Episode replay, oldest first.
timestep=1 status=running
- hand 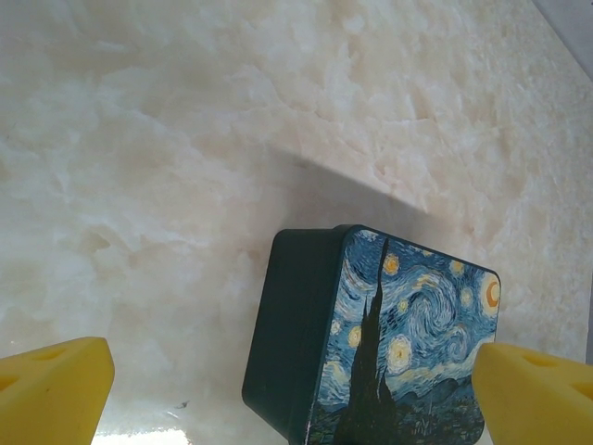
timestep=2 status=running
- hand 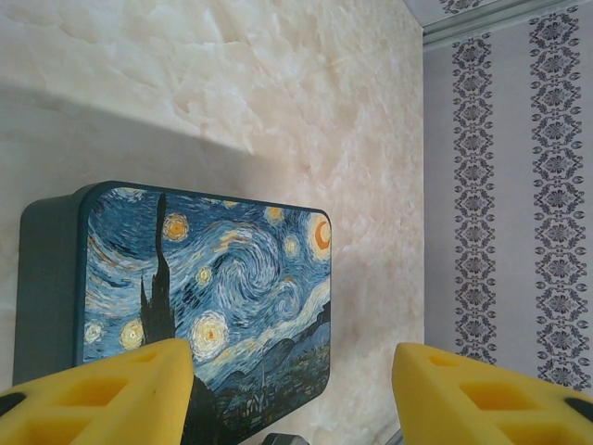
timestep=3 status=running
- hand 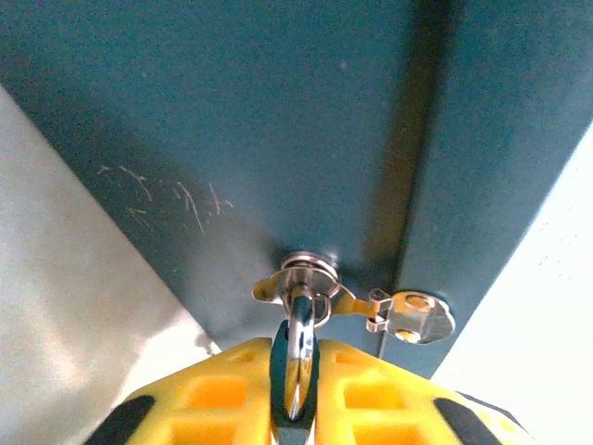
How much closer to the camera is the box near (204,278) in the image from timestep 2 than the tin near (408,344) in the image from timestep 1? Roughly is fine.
2 inches
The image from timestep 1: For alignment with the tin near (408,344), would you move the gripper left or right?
Right
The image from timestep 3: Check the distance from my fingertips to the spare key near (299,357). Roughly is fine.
1 inch
